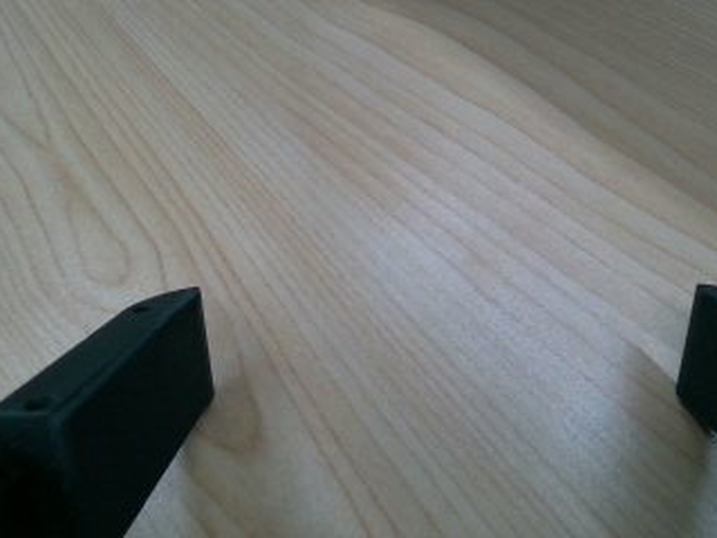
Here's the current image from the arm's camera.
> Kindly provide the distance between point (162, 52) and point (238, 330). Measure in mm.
roughly 121 millimetres
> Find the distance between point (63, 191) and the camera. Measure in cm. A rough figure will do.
roughly 15 centimetres
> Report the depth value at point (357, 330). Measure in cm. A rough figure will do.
roughly 13 centimetres
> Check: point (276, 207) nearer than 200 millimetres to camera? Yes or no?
yes
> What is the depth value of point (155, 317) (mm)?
roughly 80 millimetres
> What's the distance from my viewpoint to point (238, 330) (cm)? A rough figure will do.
roughly 13 centimetres
